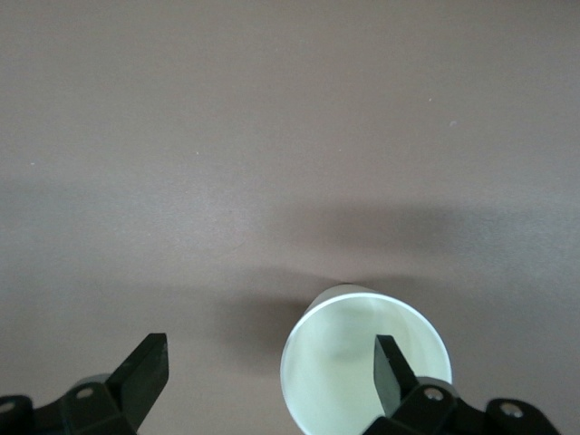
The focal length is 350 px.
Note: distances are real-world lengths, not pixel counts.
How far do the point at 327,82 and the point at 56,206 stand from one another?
214mm

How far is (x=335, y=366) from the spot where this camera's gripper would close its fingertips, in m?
0.084

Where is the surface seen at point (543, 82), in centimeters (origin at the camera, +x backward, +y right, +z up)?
(-23.5, 16.9, 9.4)

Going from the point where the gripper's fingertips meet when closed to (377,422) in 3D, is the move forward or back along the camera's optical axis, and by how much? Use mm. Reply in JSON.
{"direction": "back", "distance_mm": 77}

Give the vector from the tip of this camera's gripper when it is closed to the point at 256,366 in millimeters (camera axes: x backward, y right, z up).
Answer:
(-80, -15, -39)

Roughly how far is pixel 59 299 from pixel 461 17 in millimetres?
347

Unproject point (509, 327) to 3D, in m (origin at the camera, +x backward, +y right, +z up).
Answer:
(-0.235, 0.146, -0.072)

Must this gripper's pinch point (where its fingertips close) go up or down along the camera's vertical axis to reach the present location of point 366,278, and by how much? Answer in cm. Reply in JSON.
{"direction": "up", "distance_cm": 2.3}

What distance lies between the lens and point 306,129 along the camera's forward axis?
24.4 centimetres

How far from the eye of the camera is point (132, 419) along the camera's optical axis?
0.389 feet

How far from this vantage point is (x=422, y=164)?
239mm

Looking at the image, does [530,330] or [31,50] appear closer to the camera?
[530,330]

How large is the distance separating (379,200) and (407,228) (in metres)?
0.027

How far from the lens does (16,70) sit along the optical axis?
256 millimetres

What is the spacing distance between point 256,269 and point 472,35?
0.719ft

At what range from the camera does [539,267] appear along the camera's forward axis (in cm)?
23.4

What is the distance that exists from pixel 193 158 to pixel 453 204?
0.183m

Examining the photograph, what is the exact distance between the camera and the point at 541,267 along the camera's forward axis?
0.234 meters

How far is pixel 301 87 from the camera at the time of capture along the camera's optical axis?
244mm

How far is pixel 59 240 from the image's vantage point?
253 millimetres

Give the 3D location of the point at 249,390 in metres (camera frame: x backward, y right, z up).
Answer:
(-0.245, -0.030, -0.118)

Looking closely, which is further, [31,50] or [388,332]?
[31,50]

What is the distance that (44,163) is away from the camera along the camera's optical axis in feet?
0.834

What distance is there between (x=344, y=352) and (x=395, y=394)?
0.124 meters
